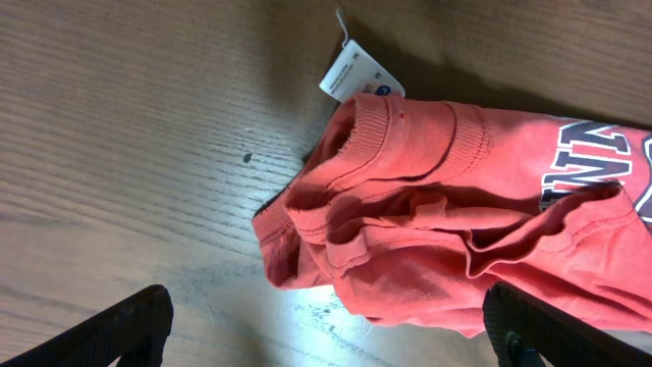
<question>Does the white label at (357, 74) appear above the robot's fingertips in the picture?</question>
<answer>Yes.</answer>
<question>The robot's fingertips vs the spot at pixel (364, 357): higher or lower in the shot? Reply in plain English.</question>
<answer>The robot's fingertips are higher in the shot.</answer>
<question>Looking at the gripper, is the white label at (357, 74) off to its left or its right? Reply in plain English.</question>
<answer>I'm going with right.</answer>
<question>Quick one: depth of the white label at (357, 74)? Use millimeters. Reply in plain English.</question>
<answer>Close to 172 mm.</answer>
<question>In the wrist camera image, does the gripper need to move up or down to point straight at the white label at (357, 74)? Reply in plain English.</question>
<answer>Up from the camera's view.</answer>
